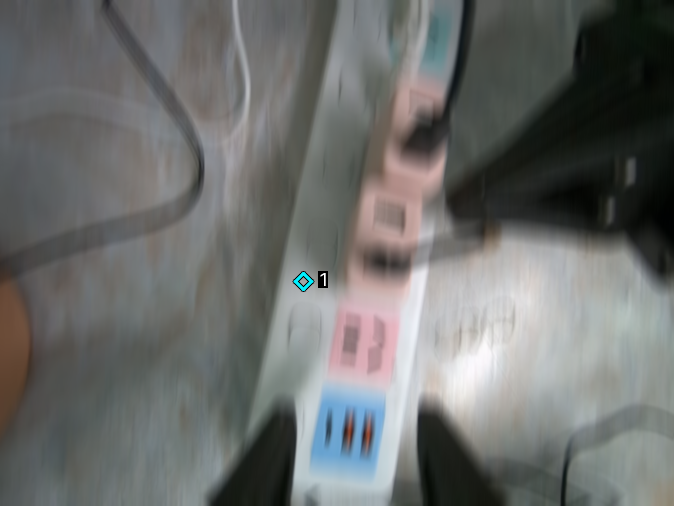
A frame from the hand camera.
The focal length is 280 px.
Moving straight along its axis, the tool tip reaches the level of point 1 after 6.1 cm.
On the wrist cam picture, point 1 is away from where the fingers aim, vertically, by 1.2 cm up.
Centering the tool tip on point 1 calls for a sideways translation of 2.7 cm left.
